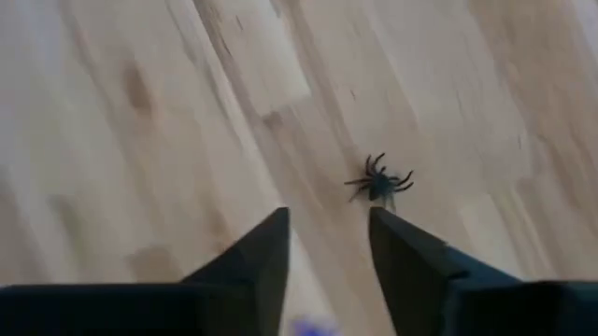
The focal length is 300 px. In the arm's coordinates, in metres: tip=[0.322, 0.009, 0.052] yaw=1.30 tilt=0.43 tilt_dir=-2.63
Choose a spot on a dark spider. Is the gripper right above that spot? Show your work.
Dark spider: pixel (383, 186)
Where the gripper would land: (358, 195)
Error right in the picture ≈ 0.013 m
Error up in the picture ≈ 0.005 m
Picture right, in the arm's axes = (cos(yaw), sin(yaw)) = (cos(1.30), sin(1.30)) = (0.267, 0.964)
Picture up, in the arm's axes = (-sin(yaw), cos(yaw)) = (-0.964, 0.267)
Move = error right × picture right + error up × picture up = 0.013 × (0.267, 0.964) + 0.005 × (-0.964, 0.267) = (-0.001, 0.014) m
Goal = tip + move = (0.322, 0.009) + (-0.001, 0.014) = (0.321, 0.023) m
Distance to move = √((-0.001)² + 0.014²) = 0.014 m
Lined up (within 0.02 m)? 0.014 < 0.02, so yes
